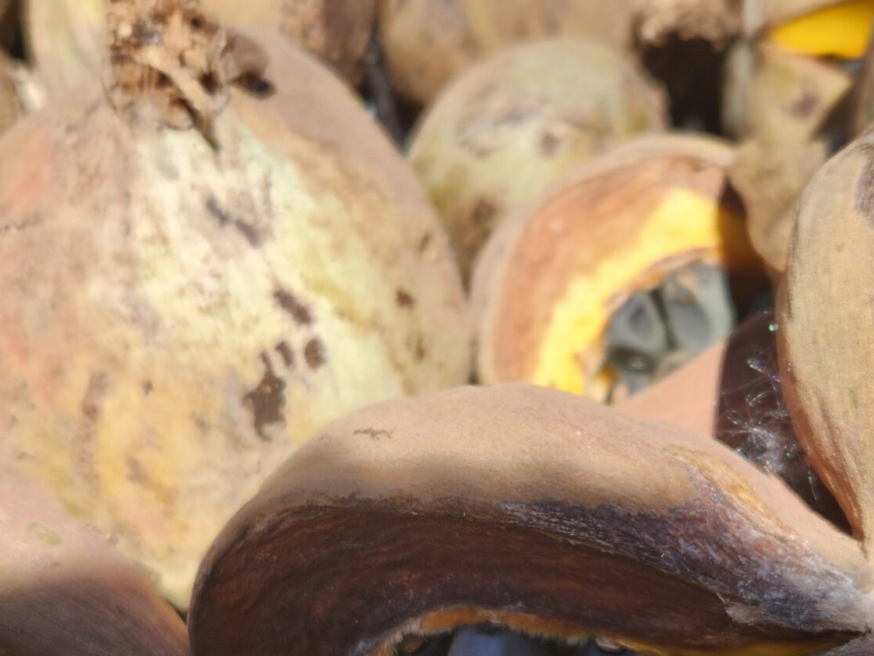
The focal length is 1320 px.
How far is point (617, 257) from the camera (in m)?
0.222
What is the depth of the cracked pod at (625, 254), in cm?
25.2
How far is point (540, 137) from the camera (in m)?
0.267
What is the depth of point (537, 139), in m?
0.267
